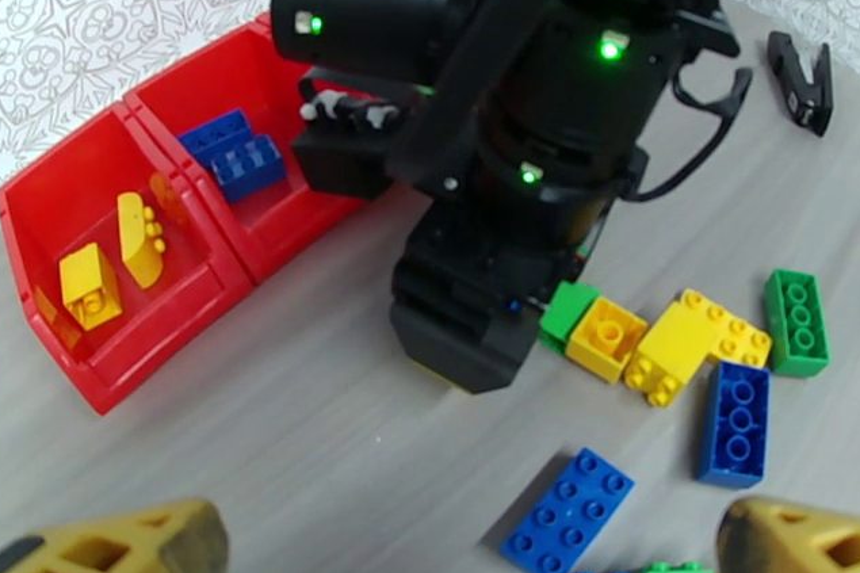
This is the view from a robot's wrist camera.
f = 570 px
Suppose the blue lego located at column 557, row 533 is to be moved into the green brick located at column 794, row 301's column of the photo. Is the needed shift toward the right? Answer: yes
From the camera's view, which side of the yellow brick located at column 602, row 344, right or left, is farther from the gripper? Answer: right
A curtain drawn across the picture starting from the right side would cover which first, the blue lego located at column 557, row 533 or the green brick located at column 794, row 301? Answer: the green brick
